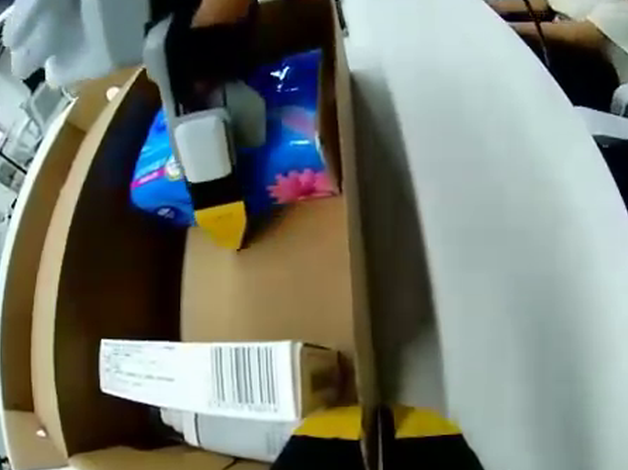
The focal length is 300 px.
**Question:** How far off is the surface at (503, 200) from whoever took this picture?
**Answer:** ~6.3 in

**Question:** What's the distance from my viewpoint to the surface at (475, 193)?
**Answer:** ~6.5 in

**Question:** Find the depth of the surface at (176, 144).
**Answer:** ~4.7 in

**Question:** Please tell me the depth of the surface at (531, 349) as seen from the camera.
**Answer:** ~4.8 in

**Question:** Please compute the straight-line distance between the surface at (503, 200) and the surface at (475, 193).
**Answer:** ~0.8 in

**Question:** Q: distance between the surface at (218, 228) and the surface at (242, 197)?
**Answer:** ~1.0 in

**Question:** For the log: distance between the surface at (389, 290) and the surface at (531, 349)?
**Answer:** ~3.5 in

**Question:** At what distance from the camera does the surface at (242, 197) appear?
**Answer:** ~5.8 in

